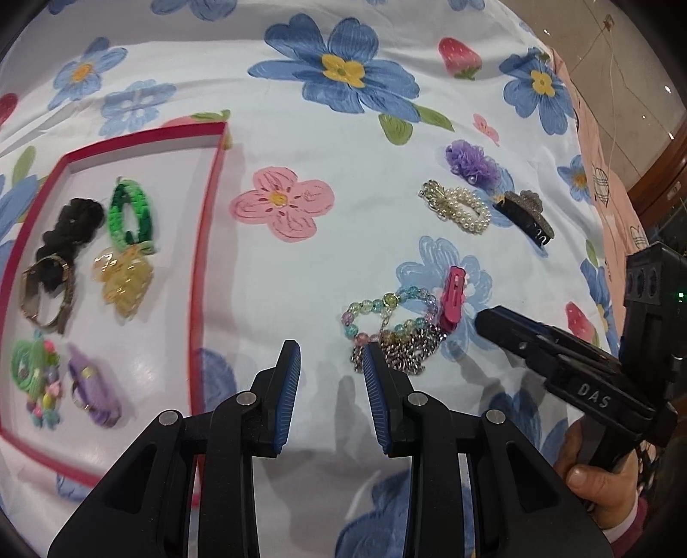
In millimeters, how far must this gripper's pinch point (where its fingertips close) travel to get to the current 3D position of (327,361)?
31

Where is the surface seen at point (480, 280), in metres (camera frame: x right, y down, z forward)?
(0.139, -0.001, 0.220)

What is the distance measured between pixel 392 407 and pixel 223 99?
1.102 ft

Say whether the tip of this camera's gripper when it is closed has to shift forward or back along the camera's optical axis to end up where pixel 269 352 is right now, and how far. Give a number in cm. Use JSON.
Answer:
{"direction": "forward", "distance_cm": 2.1}

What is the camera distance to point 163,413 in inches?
2.58

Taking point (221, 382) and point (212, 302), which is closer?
point (221, 382)

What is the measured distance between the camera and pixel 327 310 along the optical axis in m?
0.172

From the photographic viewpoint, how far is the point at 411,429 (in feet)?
0.218

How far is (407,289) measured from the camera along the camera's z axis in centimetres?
19.4

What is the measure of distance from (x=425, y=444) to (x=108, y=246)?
0.765 ft

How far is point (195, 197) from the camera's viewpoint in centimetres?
18.8

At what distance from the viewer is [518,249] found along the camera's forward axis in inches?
10.01

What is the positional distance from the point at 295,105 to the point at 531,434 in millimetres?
415

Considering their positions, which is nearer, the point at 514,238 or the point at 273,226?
the point at 273,226

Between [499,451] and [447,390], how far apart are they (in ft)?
0.402

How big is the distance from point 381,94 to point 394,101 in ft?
0.073

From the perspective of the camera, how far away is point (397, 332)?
0.176m

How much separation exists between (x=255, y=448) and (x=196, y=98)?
0.347 meters

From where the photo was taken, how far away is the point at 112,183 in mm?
175

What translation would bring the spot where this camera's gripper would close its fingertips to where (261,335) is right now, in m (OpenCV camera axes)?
(-0.042, -0.003, 0.025)

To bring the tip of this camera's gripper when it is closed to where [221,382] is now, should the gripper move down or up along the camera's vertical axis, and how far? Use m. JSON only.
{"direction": "down", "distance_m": 0.022}

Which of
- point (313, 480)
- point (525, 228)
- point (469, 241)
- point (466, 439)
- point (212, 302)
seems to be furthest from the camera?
point (525, 228)

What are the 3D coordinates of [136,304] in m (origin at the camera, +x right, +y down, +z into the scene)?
(-0.129, 0.015, 0.141)

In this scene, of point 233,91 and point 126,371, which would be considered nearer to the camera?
point 126,371

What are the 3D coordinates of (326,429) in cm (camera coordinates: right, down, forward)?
(-0.3, 8.4, 13.5)

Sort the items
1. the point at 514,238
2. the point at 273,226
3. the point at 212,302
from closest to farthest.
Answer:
the point at 212,302 < the point at 273,226 < the point at 514,238

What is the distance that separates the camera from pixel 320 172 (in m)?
0.227
